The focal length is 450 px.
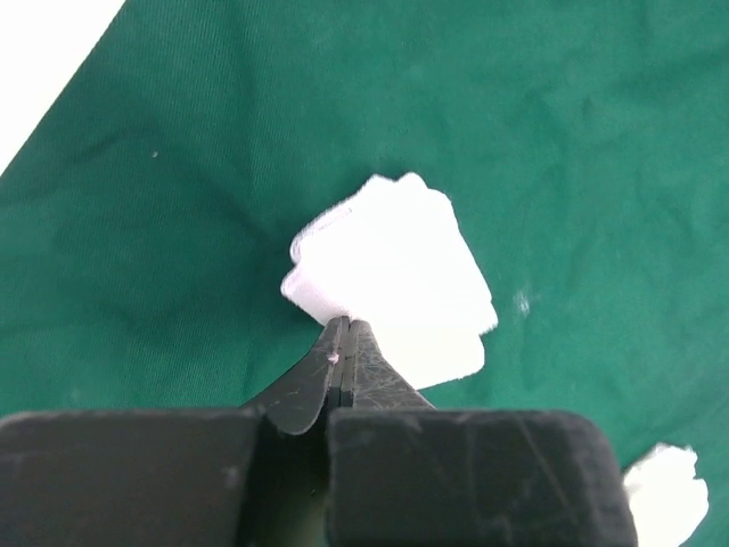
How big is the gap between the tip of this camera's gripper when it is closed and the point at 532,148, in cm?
8.6

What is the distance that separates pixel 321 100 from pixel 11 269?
0.093m

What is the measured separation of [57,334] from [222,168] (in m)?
0.067

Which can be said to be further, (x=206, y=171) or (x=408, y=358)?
(x=408, y=358)

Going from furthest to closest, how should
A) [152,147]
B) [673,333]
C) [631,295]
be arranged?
[673,333]
[631,295]
[152,147]

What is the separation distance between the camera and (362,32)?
11.9 centimetres

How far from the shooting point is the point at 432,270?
14.4cm

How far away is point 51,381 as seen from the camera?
5.10 inches

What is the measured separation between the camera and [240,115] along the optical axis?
0.117 meters

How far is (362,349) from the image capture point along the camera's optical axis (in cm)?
11.3

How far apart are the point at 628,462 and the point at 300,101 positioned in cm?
26.3

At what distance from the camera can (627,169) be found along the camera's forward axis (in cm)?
16.7

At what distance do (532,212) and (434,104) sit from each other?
56 millimetres

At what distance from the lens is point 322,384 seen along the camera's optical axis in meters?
0.090

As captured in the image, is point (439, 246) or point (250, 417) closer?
point (250, 417)

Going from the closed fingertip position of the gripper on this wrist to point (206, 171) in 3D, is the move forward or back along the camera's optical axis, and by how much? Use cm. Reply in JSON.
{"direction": "back", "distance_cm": 2.9}

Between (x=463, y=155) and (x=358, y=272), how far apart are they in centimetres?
5.1

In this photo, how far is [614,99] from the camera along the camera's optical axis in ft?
0.503

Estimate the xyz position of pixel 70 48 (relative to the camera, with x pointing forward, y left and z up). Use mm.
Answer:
(101, 68, 53)

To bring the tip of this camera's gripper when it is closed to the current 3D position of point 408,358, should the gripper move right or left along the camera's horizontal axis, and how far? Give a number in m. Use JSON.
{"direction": "right", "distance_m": 0.020}

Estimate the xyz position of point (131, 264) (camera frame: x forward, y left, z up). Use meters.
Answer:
(0.124, 0.066, 0.004)

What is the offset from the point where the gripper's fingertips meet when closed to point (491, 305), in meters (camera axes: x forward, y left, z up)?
(0.022, -0.053, 0.006)

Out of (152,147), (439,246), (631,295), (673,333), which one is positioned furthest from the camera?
(673,333)

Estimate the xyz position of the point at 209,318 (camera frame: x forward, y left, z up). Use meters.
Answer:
(0.137, 0.049, -0.012)

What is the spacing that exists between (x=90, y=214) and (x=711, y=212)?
0.236m

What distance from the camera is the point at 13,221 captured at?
0.111 m
